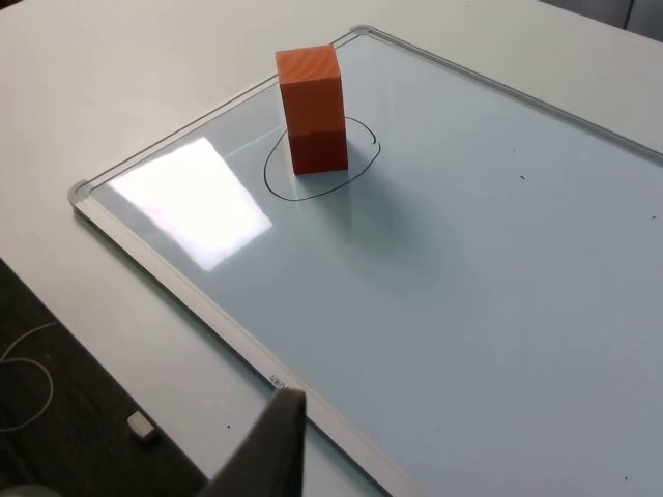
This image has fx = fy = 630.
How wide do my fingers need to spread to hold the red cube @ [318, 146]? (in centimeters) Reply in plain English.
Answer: For the red cube @ [318, 146], the width is 4.8 cm.
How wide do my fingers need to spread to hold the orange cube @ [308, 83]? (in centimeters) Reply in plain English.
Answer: For the orange cube @ [308, 83], the width is 4.8 cm.
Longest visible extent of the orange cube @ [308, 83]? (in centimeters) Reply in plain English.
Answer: A ruler laid along the orange cube @ [308, 83] would read about 10.6 cm.
